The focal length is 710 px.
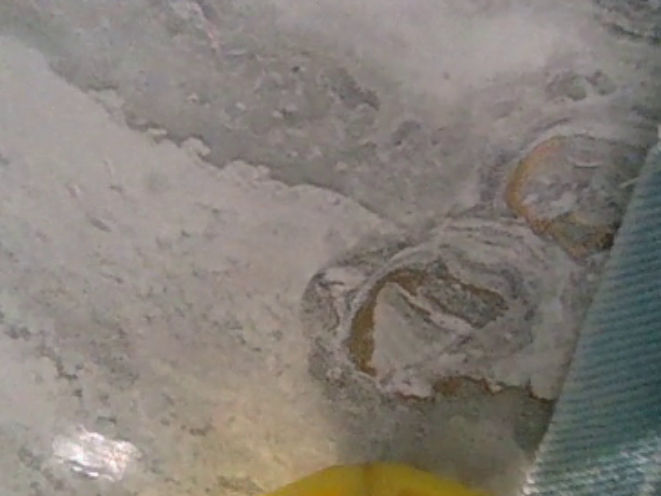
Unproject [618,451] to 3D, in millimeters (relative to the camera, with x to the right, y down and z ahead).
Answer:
(36, 25, 87)

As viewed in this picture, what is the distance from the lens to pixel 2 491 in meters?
0.093

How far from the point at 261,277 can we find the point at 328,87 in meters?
0.024

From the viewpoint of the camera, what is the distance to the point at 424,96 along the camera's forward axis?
0.270ft

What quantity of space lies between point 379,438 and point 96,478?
37 mm

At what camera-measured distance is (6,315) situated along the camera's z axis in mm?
89

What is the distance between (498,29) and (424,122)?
1.3cm

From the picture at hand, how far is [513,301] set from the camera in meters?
0.087

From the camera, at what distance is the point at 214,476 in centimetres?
9.2

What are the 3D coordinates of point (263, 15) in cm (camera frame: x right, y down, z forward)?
(-0.8, -2.7, 8.1)

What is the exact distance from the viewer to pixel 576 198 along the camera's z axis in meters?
0.084

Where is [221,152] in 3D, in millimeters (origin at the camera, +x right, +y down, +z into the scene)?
(-13, -11, 84)

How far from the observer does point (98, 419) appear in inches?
3.58

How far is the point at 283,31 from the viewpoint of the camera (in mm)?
81

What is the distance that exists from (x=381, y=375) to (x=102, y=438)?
0.036 metres

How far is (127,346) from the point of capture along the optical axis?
0.292 feet

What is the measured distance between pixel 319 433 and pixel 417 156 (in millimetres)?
37

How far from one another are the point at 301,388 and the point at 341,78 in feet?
0.126
